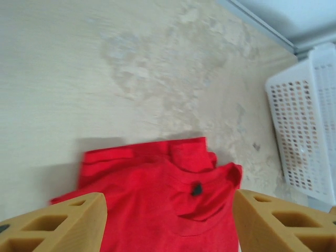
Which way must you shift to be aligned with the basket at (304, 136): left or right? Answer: Hmm, right.
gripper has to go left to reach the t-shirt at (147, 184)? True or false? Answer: true
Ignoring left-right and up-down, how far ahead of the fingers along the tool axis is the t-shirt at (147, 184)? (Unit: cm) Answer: Estimated 10 cm.
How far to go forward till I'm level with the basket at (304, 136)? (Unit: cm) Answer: Approximately 30 cm.
